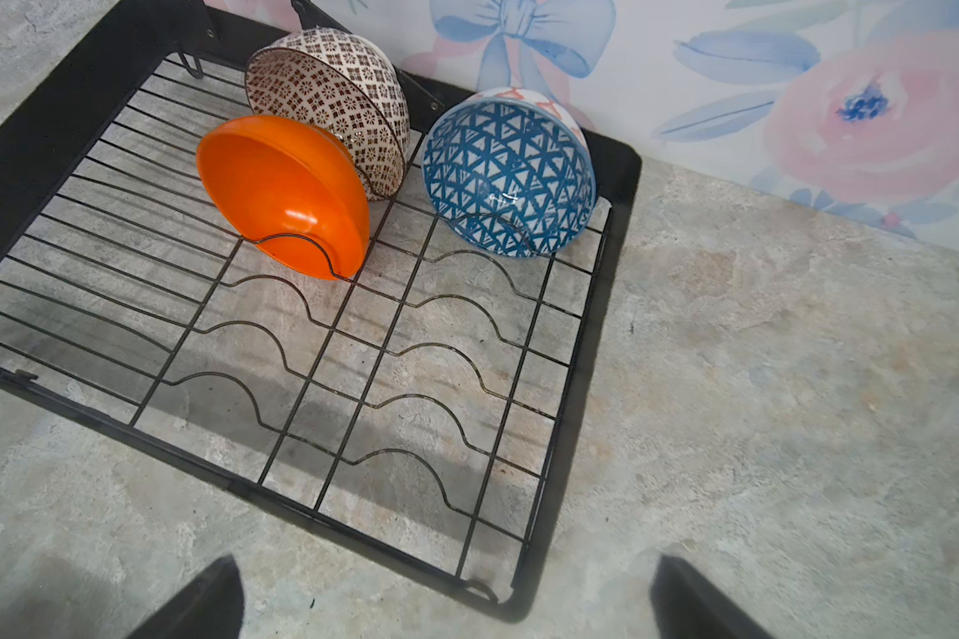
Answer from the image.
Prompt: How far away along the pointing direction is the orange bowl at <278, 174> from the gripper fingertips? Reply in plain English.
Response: The approach depth from the fingertips to the orange bowl at <278, 174> is about 23.8 centimetres.

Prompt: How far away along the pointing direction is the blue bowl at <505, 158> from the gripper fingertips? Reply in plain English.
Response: The approach depth from the fingertips to the blue bowl at <505, 158> is about 27.9 centimetres.

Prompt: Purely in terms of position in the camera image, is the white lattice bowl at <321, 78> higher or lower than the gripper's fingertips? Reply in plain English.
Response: The white lattice bowl at <321, 78> is higher in the camera image.

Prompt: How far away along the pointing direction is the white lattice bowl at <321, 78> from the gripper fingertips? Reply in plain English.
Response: The approach depth from the fingertips to the white lattice bowl at <321, 78> is about 22.6 centimetres.

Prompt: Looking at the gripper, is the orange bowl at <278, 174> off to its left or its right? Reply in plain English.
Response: To center on the orange bowl at <278, 174>, the arm must translate left.

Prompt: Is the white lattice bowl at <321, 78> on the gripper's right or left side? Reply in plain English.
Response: With the gripper as reference, the white lattice bowl at <321, 78> sits to the left.

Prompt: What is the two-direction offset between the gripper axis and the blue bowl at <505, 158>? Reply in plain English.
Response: To center the blue bowl at <505, 158> on the tool axis, the gripper moves 4.5 centimetres to the right and 5.3 centimetres up.

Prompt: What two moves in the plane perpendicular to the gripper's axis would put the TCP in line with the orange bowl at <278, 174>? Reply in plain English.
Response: The in-plane displacement from the gripper axis to the orange bowl at <278, 174> amounts to 10.8 centimetres to the left and 4.7 centimetres up.

